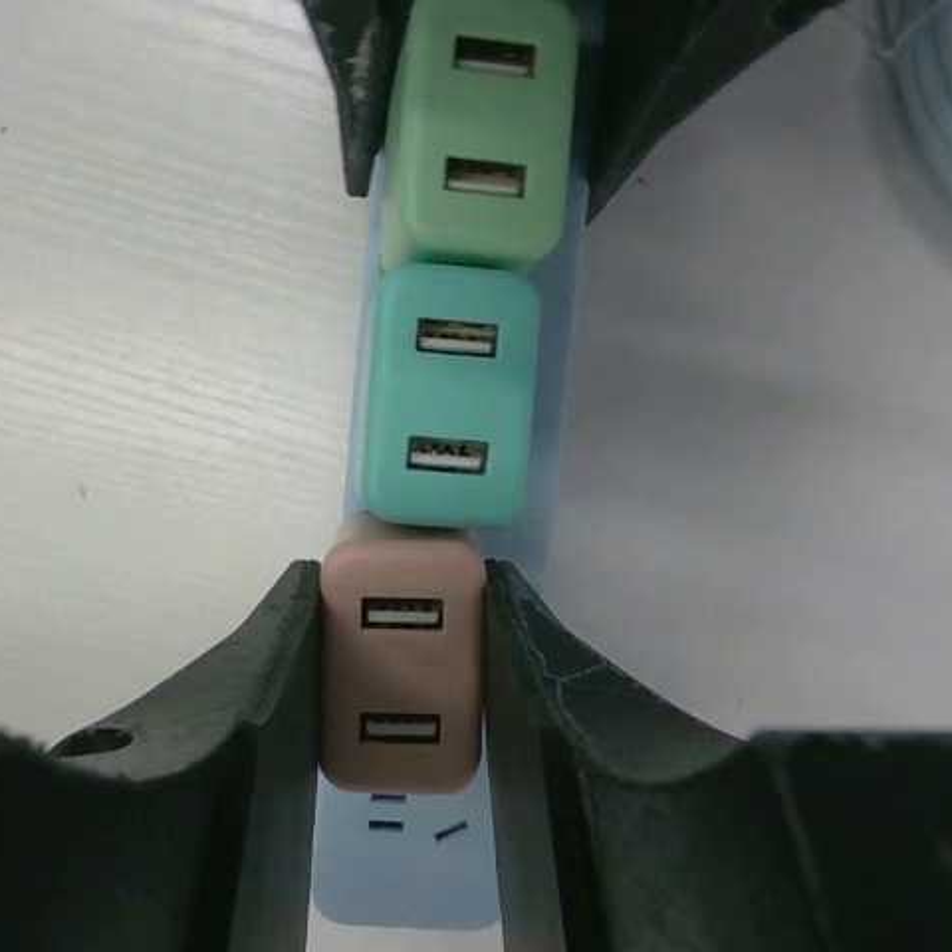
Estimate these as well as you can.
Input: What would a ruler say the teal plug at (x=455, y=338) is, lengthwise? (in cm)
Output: 3.9
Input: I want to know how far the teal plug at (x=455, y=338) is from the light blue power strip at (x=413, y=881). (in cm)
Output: 10.2
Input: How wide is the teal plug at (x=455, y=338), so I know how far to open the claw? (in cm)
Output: 2.5
